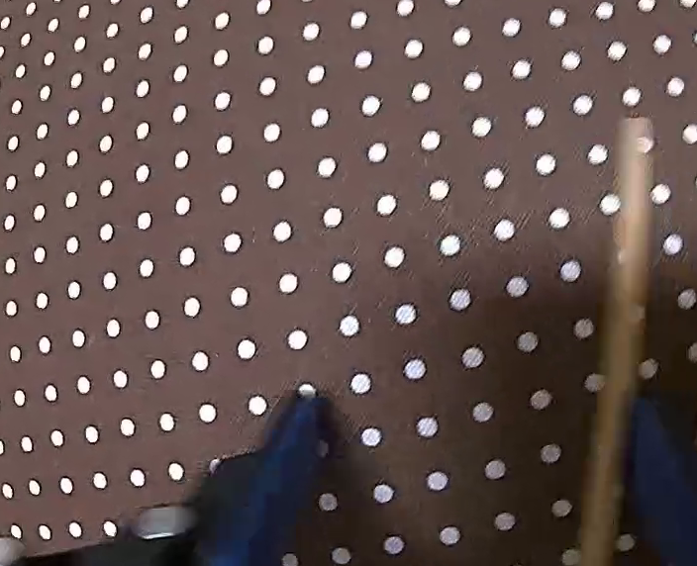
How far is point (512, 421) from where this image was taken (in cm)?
10.3

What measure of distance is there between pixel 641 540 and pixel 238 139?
11.0cm

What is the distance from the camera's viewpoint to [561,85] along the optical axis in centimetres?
10.9

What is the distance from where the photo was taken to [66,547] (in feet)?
0.396

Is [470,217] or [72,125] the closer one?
[470,217]

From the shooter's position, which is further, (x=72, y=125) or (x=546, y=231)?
(x=72, y=125)

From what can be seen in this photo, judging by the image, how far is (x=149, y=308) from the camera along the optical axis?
12.2cm

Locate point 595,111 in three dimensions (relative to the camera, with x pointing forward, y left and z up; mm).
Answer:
(107, -46, 33)

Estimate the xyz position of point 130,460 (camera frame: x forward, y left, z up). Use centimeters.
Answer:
(11.9, 4.7, -3.7)

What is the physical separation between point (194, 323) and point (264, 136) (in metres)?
0.040

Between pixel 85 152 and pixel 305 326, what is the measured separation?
0.068 meters

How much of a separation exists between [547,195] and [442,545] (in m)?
0.067

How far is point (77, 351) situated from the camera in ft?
0.411

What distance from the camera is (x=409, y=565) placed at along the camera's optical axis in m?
0.104

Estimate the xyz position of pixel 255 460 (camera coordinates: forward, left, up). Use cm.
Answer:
(9.2, 1.5, -2.8)

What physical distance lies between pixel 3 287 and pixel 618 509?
143 millimetres

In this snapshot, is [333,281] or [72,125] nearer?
[333,281]

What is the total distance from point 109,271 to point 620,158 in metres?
0.107

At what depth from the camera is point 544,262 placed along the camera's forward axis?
105 millimetres

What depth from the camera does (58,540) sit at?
12.1cm

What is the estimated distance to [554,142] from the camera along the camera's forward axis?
0.353 feet
